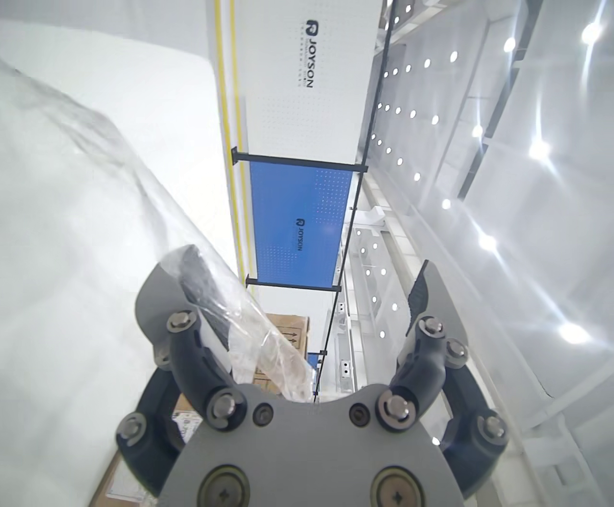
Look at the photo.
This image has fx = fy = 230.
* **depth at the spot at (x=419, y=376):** 3 inches
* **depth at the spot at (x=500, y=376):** 202 inches
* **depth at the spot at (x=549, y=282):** 180 inches
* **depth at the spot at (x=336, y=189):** 83 inches
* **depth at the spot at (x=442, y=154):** 279 inches
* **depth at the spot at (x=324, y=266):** 103 inches
